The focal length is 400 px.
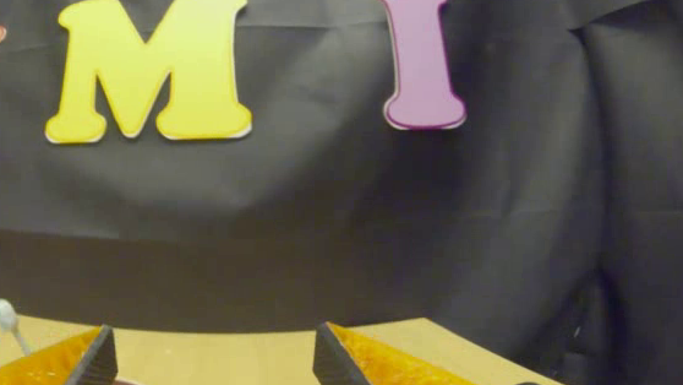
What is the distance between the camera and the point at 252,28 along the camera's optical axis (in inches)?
23.71

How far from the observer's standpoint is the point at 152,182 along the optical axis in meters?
0.547

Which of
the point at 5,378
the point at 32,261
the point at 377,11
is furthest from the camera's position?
the point at 377,11

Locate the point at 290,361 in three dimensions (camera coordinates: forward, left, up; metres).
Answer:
(0.494, 0.053, -0.262)

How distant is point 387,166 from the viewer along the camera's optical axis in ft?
2.025

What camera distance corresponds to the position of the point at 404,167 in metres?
0.623

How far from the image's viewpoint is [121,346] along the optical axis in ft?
1.548

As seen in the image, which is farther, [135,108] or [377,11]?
[377,11]

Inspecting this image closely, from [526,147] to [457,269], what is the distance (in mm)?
268

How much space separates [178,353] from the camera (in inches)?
18.90

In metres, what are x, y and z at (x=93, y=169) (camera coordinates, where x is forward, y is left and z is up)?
(0.525, 0.385, 0.036)

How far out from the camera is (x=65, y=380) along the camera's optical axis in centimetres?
8.3

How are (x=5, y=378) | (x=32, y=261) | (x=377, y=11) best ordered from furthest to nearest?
(x=377, y=11) > (x=32, y=261) > (x=5, y=378)

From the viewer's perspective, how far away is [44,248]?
49.5 cm

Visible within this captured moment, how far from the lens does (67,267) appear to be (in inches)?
20.10

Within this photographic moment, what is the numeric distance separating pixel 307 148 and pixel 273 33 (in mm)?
233

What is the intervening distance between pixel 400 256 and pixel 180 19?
0.594 metres

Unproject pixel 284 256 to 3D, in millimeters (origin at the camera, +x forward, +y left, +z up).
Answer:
(598, 85, -113)

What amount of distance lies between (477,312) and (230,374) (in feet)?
1.475

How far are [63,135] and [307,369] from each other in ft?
1.833

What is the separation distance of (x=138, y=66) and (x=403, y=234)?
54.0 cm

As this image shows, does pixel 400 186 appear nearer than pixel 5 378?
No
